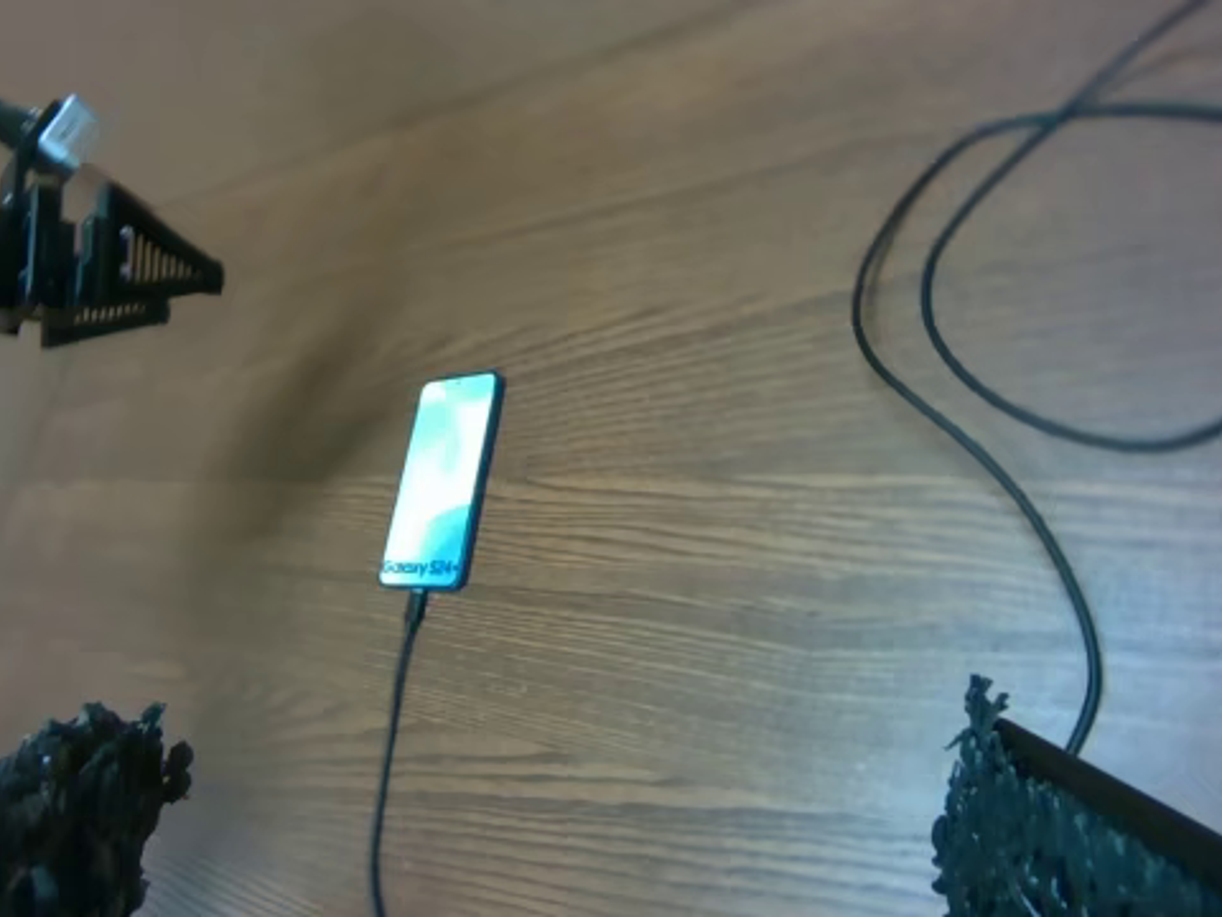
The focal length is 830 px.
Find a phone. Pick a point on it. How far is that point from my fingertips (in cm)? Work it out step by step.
Where the fingertips would meet: at (558, 758), depth ≈ 9.5 cm
Phone: at (456, 416), depth ≈ 60.5 cm
Ahead = object depth - fingertip depth = 60.5 - 9.5 = 51.0 cm
Right of the fingertips ≈ -7.5 cm
Down from the fingertips ≈ -6.3 cm
Distance = √(ahead² + right² + down²) = √(51.0² + (-7.5)² + (-6.3)²) = 51.9 cm
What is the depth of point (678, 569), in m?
0.470
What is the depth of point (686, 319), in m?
0.534
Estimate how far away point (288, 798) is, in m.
0.566
